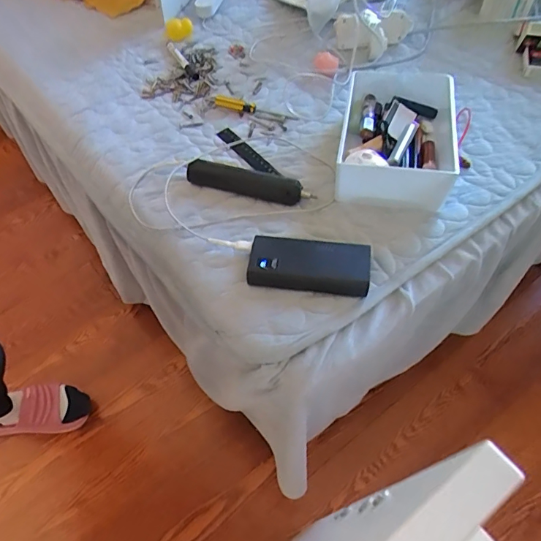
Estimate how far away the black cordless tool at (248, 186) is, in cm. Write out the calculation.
Edges: (186, 170), (311, 196)
Actual span across the view: about 17.8 cm
Apparent span = sqrt((311 - 186)^2 + (196 - 170)^2) = 128 px
Focal length: about 440 px
Distance = focal length * actual span / apparent span = 440 * 17.8 / 128 = 61.2 cm
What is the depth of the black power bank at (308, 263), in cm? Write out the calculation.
Edges: (248, 261), (370, 272)
Actual span across the view: about 14.7 cm
Apparent span = sqrt((370 - 248)^2 + (272 - 261)^2) = 122 px
Distance = focal length * actual span / apparent span = 440 * 14.7 / 122 = 53.0 cm
